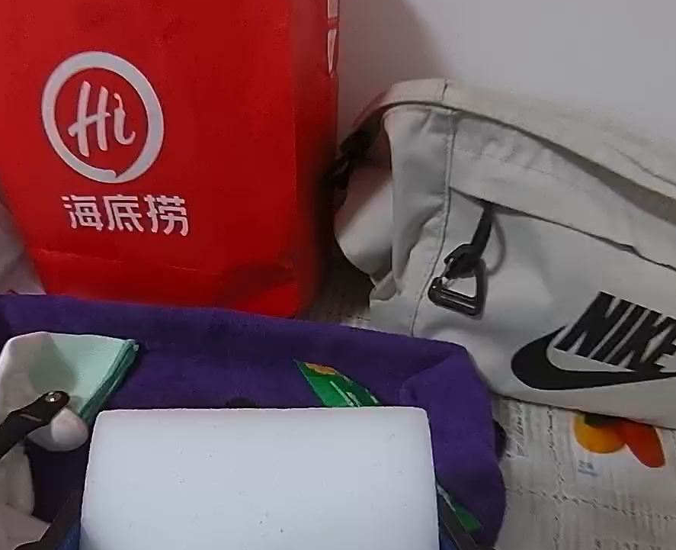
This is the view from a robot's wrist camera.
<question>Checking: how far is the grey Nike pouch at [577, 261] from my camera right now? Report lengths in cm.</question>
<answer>23.6 cm.</answer>
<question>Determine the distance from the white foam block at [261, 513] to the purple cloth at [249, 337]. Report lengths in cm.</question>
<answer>19.7 cm.</answer>
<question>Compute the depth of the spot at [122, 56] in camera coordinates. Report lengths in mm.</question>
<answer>215 mm.</answer>
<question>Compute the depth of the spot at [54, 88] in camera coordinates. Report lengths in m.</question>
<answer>0.227 m.</answer>
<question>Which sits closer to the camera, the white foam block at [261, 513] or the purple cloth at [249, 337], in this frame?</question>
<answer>The white foam block.</answer>
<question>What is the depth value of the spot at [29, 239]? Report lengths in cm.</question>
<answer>30.8 cm.</answer>
